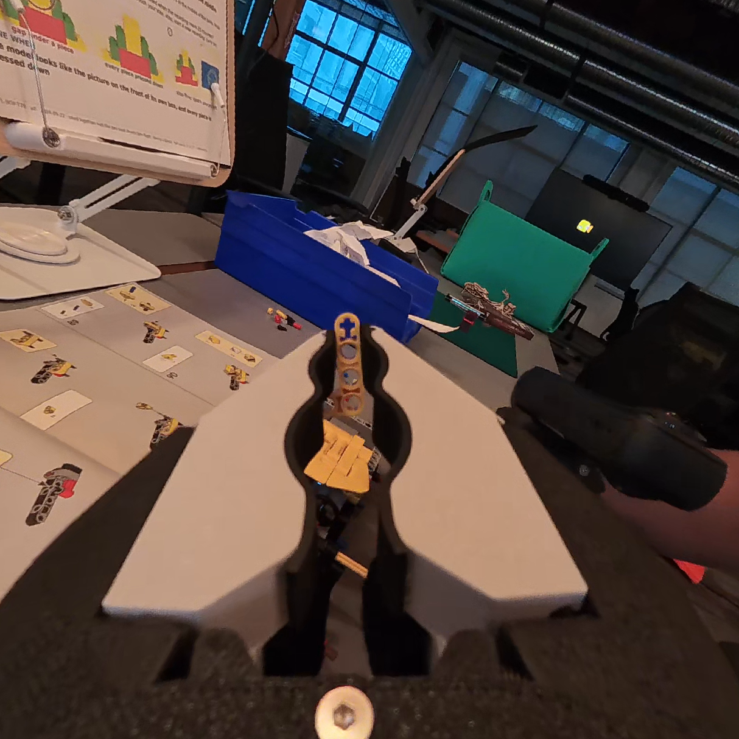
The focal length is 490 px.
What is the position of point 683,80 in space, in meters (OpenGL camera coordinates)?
(2.989, 2.759, -4.857)

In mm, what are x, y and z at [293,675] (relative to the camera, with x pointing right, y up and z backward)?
(-36, -142, -223)

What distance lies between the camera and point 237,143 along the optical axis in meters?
1.45

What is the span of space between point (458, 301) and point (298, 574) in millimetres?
1249

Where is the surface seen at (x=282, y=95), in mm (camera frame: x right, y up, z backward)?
(-299, 919, -1661)

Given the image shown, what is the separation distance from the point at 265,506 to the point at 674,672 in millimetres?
57

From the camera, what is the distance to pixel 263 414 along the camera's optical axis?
3.83 inches

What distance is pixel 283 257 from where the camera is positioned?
0.64 metres

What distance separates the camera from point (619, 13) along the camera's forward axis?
4773 mm

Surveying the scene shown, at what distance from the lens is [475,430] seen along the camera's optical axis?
0.10m

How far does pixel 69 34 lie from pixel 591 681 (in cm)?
46.7

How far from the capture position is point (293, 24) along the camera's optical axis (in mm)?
4188

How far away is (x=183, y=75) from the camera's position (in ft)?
1.53

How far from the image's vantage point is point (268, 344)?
0.53 meters

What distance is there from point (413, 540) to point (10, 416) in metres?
0.27

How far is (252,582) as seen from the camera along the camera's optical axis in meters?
0.07
